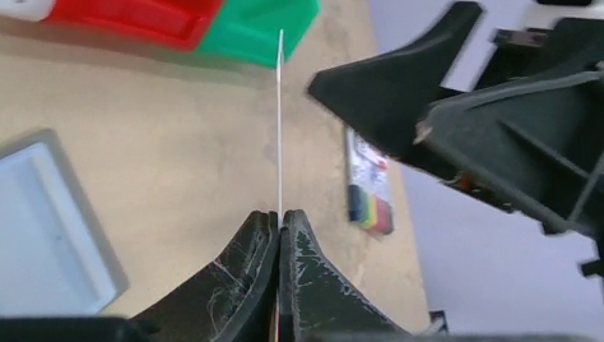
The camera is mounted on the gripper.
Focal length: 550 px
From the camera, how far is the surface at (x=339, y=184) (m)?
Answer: 0.623 m
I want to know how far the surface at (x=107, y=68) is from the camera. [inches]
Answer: 13.8 in
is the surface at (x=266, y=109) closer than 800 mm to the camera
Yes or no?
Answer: yes
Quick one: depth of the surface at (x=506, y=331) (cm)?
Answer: 77.7 cm
